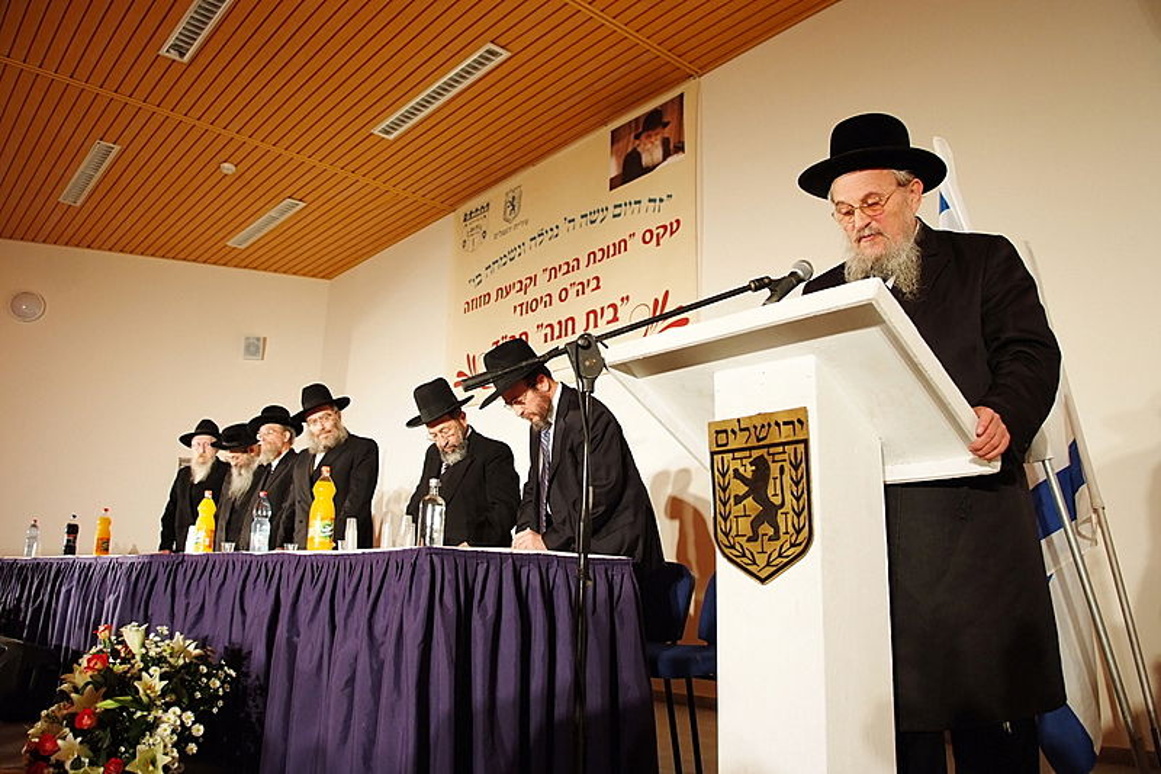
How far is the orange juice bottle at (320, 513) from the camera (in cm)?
327.1
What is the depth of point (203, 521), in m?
4.40
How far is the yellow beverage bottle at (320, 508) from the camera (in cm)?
327.1
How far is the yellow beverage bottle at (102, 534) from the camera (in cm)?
576.6
